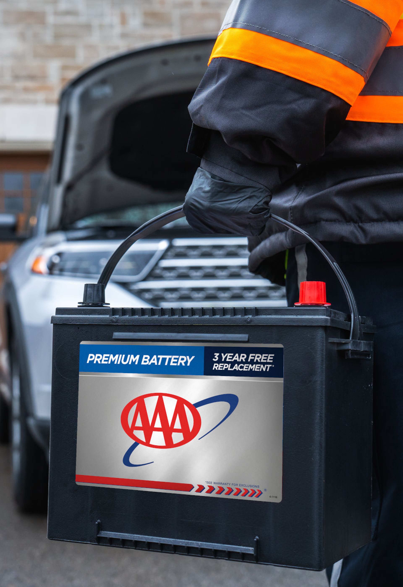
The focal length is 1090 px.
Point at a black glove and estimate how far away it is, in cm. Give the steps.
Position in the image: (225, 206)
Edge pixels: (185, 198), (268, 215)
Apparent size = √((268 − 185)² + (215 − 198)²) = 85 px
Real size ≈ 7.4 cm
Distance = focal length × real size / apparent size = 1090 × 7.4 / 85 = 94.9 cm
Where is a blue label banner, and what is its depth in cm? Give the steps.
Position in the image: (184, 360)
Edge pixels: (80, 357), (282, 362)
Apparent size = √((282 − 80)² + (362 − 357)²) = 202 px
Real size ≈ 17.8 cm
Distance = focal length × real size / apparent size = 1090 × 17.8 / 202 = 96.0 cm
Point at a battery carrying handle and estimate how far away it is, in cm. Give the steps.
Position in the image: (176, 213)
Edge pixels: (113, 253), (350, 288)
Apparent size = √((350 − 113)² + (288 − 253)²) = 240 px
Real size ≈ 23.1 cm
Distance = focal length × real size / apparent size = 1090 × 23.1 / 240 = 104.9 cm
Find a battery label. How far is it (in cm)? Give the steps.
Position in the image: (181, 419)
Edge pixels: (79, 410), (282, 428)
Apparent size = √((282 − 79)² + (428 − 410)²) = 204 px
Real size ≈ 17.8 cm
Distance = focal length × real size / apparent size = 1090 × 17.8 / 204 = 95.1 cm
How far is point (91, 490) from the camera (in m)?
0.987
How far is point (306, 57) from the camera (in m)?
0.915
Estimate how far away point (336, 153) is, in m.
0.977
